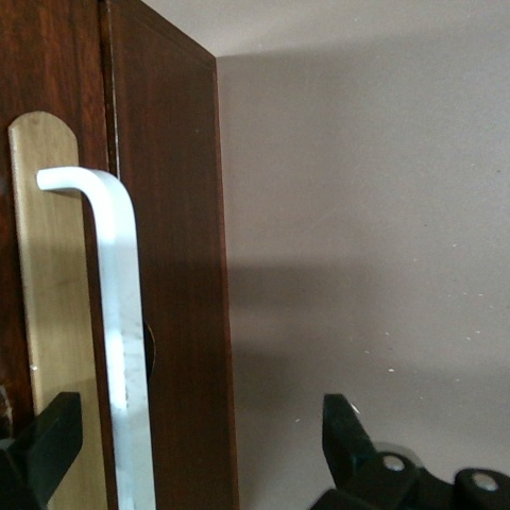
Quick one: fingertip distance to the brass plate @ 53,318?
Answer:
6.9 cm
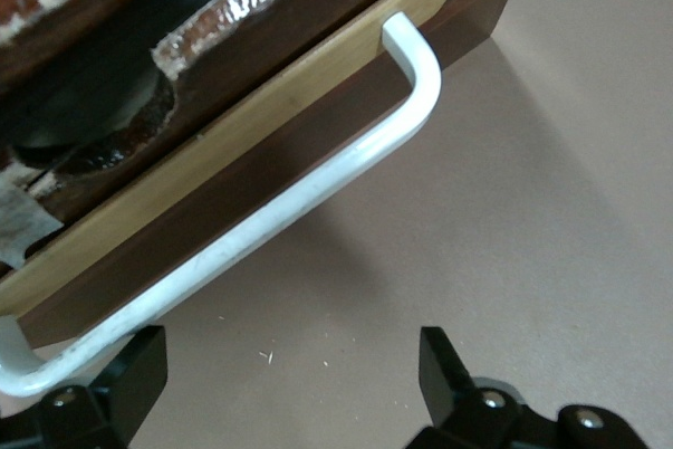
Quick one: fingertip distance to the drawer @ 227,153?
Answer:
7.8 cm
